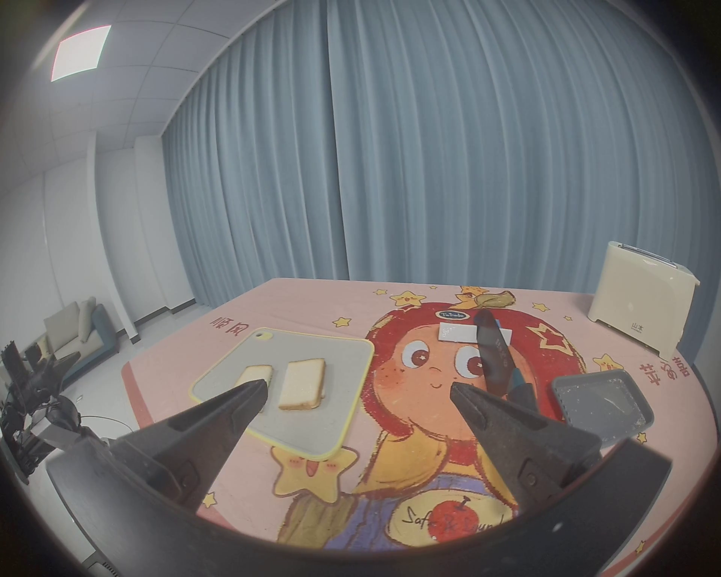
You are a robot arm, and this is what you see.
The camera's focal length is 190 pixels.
**Question:** Tell me by how much the surface at [184, 240] is farther from the camera than the surface at [497, 193].
**Answer:** Just about 55.6 inches.

**Question:** How far off is the surface at [249, 200] from whoever took this picture?
**Answer:** The depth is 51.4 inches.

**Question:** ok so the surface at [425, 304] and the surface at [506, 364], which one is further away from the camera in this shot
**Answer:** The surface at [425, 304], it's more distant.

**Question:** The surface at [493, 257] is how far from the camera?
**Answer:** Estimated at 31.4 inches.

**Question:** what is distance between the surface at [249, 200] and the surface at [493, 257]
**Answer:** roughly 64.8 inches

**Question:** How far away from the viewer does the surface at [500, 343] sit?
**Answer:** 7.4 inches, roughly.

